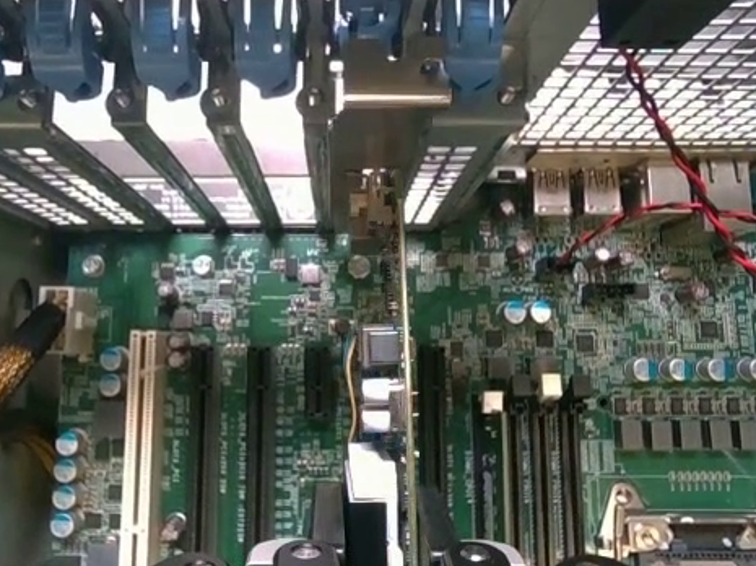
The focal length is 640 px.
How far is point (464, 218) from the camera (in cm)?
24.2
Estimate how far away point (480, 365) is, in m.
0.233
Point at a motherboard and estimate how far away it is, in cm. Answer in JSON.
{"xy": [633, 407], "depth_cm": 22.9}
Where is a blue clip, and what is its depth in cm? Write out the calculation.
Position in the image: (65, 62)
Edge pixels: (27, 53), (98, 44)
Apparent span = √((98 - 27)² + (53 - 44)²) = 72 px
Actual span ≈ 1.4 cm
Depth = focal length × actual span / apparent span = 640 × 1.4 / 72 = 12.4 cm
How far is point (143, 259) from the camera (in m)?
0.241
